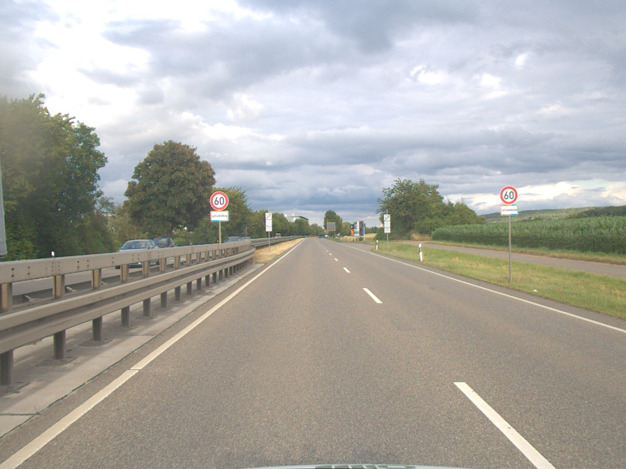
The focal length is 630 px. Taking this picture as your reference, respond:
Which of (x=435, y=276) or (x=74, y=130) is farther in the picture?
(x=74, y=130)

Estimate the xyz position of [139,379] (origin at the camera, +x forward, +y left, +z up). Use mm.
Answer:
(6663, 1813, -1445)

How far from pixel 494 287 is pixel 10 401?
48.7 feet

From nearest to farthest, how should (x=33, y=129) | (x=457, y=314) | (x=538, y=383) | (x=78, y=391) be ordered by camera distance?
(x=78, y=391)
(x=538, y=383)
(x=457, y=314)
(x=33, y=129)

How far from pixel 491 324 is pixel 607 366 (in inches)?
137

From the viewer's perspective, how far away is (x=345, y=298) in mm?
15286

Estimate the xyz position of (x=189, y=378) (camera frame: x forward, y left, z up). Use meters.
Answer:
(6.73, 1.30, -1.45)

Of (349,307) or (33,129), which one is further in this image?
(33,129)

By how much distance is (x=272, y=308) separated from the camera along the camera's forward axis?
13.0 m

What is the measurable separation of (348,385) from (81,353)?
374 centimetres

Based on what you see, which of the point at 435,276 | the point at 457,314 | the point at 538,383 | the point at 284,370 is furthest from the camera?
the point at 435,276

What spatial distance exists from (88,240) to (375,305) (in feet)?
142

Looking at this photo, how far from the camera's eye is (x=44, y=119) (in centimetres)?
3910

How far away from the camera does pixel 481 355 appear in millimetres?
8171

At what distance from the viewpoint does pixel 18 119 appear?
3663cm

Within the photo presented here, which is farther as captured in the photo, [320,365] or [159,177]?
[159,177]

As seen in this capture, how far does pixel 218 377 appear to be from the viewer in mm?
6764

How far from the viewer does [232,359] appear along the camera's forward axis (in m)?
7.76

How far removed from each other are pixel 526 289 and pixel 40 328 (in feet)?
46.3

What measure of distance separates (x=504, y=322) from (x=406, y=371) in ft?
15.3

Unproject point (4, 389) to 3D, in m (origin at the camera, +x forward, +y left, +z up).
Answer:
(6.19, 2.97, -1.43)

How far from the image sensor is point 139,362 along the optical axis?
7522 mm

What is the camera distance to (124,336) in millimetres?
9496
